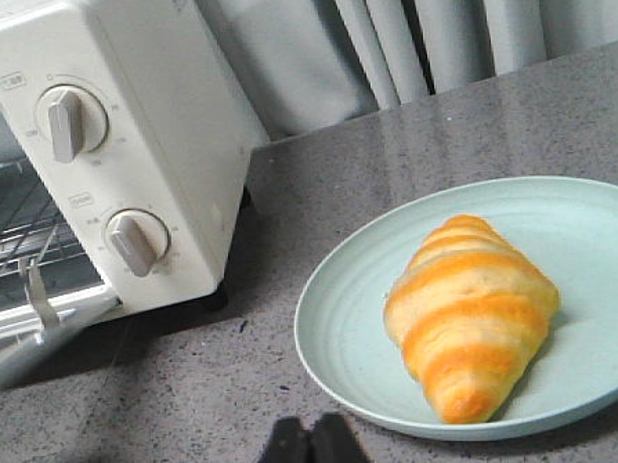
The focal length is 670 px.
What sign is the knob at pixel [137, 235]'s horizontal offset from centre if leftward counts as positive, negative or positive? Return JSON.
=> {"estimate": "positive"}
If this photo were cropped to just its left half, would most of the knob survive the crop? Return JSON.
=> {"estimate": "yes"}
